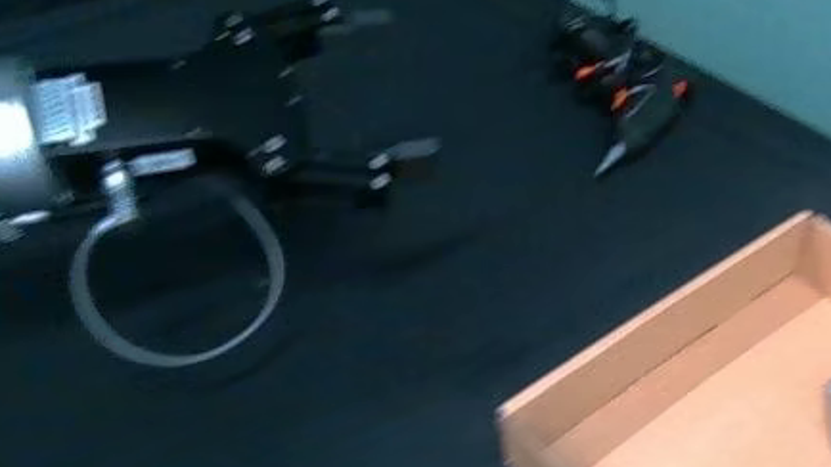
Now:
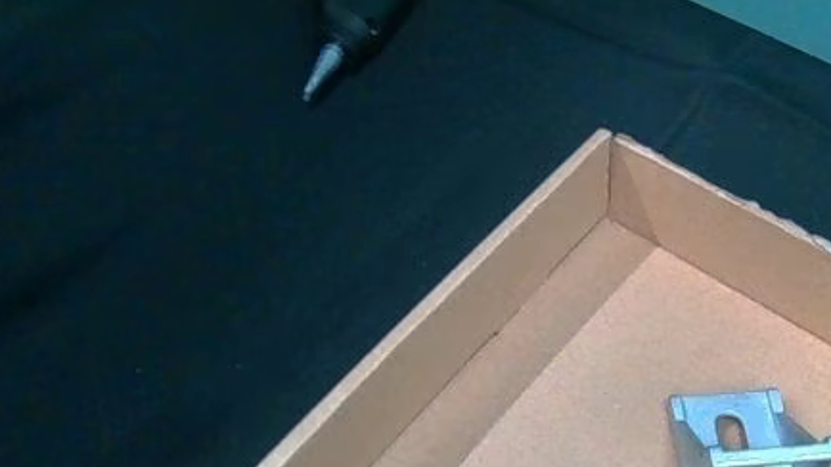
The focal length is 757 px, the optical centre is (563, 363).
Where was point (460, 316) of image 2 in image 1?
[702, 303]
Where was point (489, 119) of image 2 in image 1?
[716, 205]
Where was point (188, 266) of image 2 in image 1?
[515, 259]
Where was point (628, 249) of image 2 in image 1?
[807, 295]
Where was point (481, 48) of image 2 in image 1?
[713, 163]
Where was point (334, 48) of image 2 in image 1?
[621, 146]
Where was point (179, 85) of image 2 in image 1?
[513, 156]
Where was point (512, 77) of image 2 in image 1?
[733, 183]
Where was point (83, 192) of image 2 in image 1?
[451, 207]
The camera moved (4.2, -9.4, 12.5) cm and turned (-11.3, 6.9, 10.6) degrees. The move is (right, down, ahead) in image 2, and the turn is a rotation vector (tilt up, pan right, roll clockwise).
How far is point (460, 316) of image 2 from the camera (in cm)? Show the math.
Match in image 1: (702, 303)
Lens distortion: small
With the camera's turn undone = (702, 303) rotated by (11.3, -6.9, -10.6) degrees = (585, 134)
Parallax in y = 134 - 316 = -182 px
Pixels from centre = 134 - 363 = -229 px
Depth = (focal length × move down - pixels from centre × move ahead) / parallax = (757 × (-9.4) - (-229) × 12.5) / (-182) = (-7115.8 - (-2862.5)) / (-182) = -4253.3 / (-182) = 23.4 cm
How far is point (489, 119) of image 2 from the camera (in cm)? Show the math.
Match in image 1: (716, 205)
Lens distortion: small
With the camera's turn undone = (716, 205) rotated by (11.3, -6.9, -10.6) degrees = (583, 26)
Parallax in x = 583 - 489 = 94 px
Pixels from centre = 583 - 563 = 20 px
Depth = (focal length × move right - pixels from centre × move ahead) / parallax = (757 × 4.2 - 20 × 12.5) / 94 = (3179.4 - 250) / 94 = 2929.4 / 94 = 31.2 cm
